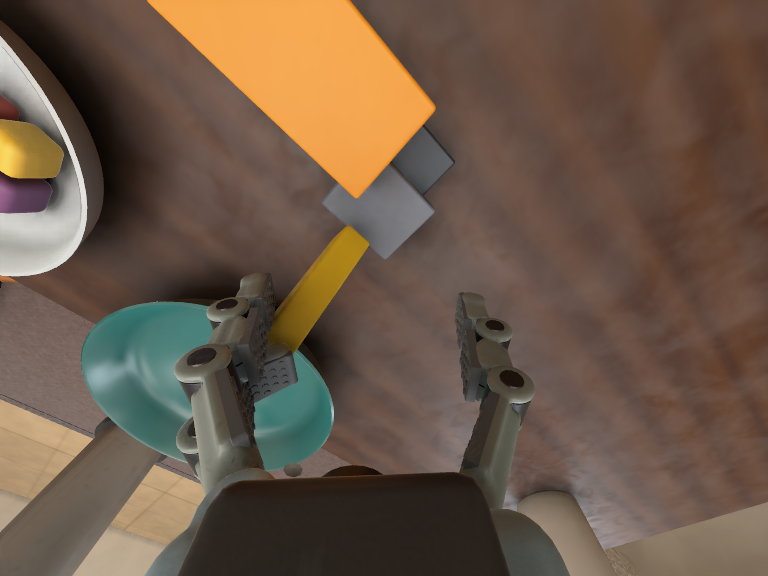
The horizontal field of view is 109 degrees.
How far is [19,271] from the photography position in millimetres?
196

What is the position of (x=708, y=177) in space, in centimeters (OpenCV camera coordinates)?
(23.1, -7.9, 19.6)

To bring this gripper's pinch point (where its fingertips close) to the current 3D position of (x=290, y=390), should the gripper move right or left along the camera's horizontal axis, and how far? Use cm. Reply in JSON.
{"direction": "left", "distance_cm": 9.3}

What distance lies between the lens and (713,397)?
0.299 meters

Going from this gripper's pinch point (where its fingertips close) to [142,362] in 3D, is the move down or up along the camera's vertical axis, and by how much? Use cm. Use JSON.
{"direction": "down", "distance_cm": 6.1}

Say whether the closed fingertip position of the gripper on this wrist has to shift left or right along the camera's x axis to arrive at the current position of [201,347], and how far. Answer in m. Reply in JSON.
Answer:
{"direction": "left", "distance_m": 0.049}

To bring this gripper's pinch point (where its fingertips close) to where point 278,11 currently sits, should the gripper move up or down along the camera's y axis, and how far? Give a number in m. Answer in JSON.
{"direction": "up", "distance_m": 0.121}

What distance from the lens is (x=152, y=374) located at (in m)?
0.282

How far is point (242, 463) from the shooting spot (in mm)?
61

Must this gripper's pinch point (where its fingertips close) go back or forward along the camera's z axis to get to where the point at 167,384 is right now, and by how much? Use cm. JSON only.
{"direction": "forward", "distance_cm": 14.6}

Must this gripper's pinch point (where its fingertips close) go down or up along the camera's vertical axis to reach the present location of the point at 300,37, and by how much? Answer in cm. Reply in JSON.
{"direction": "up", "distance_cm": 11.4}

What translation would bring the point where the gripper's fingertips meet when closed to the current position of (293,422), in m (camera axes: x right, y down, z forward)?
(-0.094, 0.139, 0.165)

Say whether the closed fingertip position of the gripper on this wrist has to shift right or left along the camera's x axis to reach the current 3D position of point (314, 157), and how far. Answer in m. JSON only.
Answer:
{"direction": "left", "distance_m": 0.025}

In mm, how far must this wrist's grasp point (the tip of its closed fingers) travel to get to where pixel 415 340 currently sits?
140

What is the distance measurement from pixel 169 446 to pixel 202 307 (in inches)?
8.05

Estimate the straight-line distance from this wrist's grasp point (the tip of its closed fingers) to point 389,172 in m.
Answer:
0.090

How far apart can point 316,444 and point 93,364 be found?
20.8cm

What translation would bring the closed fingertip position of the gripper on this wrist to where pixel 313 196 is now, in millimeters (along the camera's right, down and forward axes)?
(-46, -83, 65)

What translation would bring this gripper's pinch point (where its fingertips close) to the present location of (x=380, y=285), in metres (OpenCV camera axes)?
(0.005, -0.015, 0.100)
